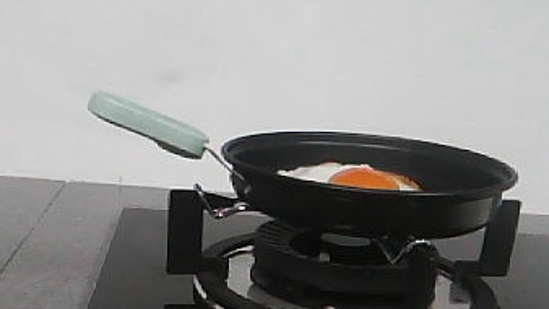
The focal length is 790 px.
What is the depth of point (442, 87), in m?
0.729
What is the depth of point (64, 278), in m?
0.490
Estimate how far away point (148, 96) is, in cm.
72.1
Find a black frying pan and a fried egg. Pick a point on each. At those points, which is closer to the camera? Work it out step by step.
Black frying pan: at (361, 213), depth: about 38.2 cm
Fried egg: at (346, 173), depth: about 45.5 cm
Depths: 38.2 < 45.5
Closer: black frying pan
